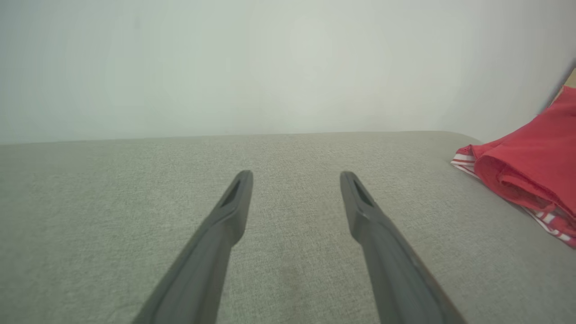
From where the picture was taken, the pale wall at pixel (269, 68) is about 47.7 centimetres away.
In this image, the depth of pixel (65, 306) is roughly 11.5 centimetres.
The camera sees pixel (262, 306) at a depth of 13.3 centimetres.
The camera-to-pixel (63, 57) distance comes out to 34.7 centimetres.
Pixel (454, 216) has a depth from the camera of 23.1 centimetres.
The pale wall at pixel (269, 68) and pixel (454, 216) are 43.2 centimetres apart.
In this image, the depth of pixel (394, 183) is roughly 26.9 centimetres.
